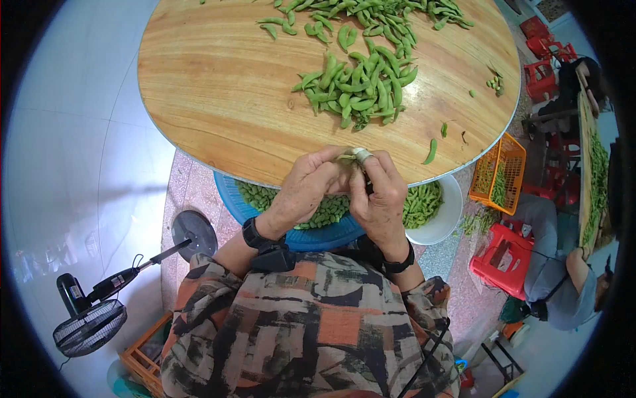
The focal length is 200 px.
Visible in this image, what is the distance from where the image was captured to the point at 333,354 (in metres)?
0.172

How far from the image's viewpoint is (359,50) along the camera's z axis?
0.289m

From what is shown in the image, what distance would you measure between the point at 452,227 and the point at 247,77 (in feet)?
2.866

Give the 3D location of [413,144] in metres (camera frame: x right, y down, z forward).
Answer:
(0.164, -0.076, 0.303)

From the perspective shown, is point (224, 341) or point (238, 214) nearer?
point (224, 341)

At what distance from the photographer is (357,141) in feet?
1.008

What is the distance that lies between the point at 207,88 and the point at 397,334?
50.9cm

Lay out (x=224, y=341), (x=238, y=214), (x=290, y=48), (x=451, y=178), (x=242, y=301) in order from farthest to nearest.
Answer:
(x=451, y=178), (x=238, y=214), (x=290, y=48), (x=242, y=301), (x=224, y=341)

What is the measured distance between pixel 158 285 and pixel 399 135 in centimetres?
199.8

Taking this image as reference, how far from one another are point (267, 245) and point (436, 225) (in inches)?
32.22

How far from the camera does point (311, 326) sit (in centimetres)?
21.2

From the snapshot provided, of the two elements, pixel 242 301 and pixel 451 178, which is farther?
pixel 451 178

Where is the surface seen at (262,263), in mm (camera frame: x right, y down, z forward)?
(-77, 106, 278)

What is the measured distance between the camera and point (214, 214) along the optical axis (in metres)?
1.151

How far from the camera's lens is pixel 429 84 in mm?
287

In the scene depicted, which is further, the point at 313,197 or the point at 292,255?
the point at 292,255

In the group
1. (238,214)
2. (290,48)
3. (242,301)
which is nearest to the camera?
(242,301)

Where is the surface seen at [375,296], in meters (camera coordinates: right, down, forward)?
(0.089, 0.155, 0.261)

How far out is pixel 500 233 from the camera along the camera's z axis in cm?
89.9

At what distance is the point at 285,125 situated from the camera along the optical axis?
0.313 meters

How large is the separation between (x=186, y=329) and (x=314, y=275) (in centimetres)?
20.7

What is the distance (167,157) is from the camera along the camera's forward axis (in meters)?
1.020

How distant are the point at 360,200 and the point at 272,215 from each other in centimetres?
11.4
